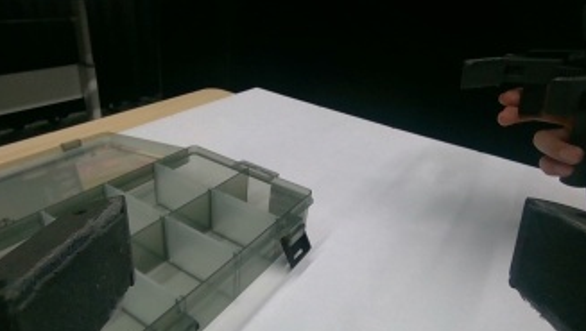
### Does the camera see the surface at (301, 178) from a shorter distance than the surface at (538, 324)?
No

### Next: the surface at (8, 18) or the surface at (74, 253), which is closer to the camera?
The surface at (74, 253)

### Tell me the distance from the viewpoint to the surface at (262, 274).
28.3 centimetres

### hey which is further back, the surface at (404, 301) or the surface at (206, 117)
The surface at (206, 117)

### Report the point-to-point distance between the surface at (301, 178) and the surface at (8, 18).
188.3 centimetres

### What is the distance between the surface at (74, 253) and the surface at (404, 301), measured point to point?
26.0 centimetres

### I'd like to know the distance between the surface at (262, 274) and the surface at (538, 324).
20.0 centimetres

